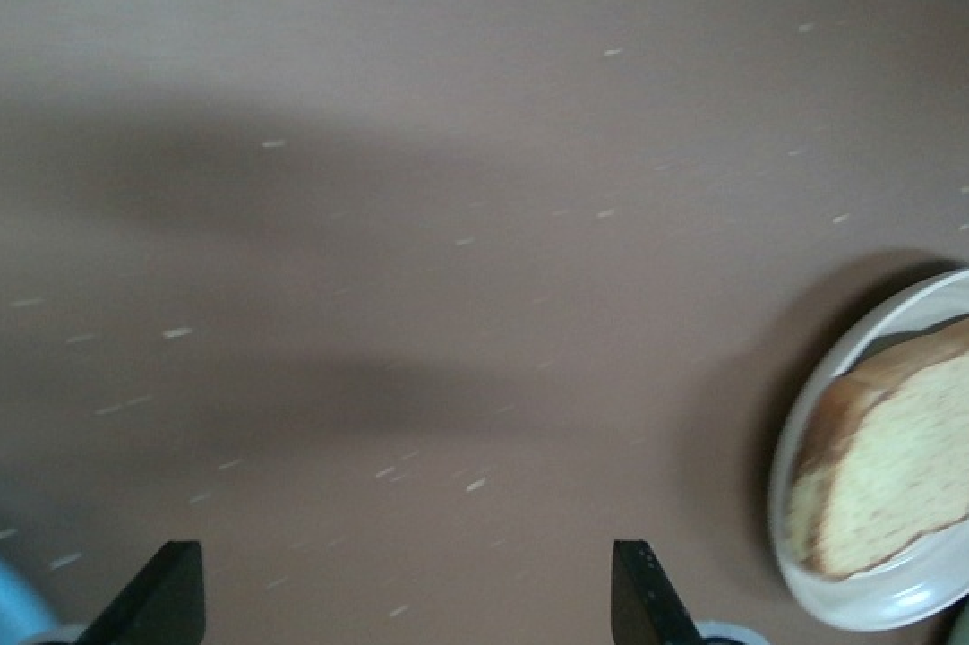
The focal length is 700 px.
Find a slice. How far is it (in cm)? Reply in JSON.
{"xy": [896, 445], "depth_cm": 30.2}
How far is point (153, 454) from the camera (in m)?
0.24
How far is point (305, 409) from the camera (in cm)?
25.2
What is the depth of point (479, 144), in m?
0.24
